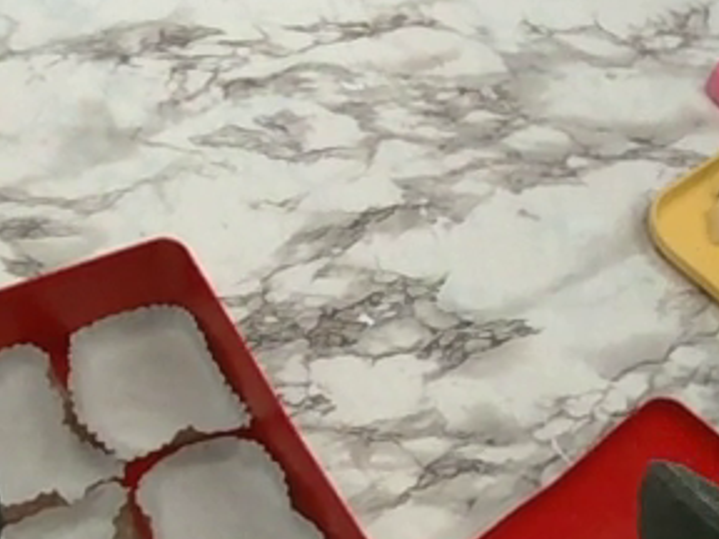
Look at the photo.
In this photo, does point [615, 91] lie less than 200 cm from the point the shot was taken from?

Yep

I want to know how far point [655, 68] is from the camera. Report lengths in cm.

The depth is 73.1 cm.

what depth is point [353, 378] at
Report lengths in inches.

Approximately 20.8 in.

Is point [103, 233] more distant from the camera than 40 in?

Nope

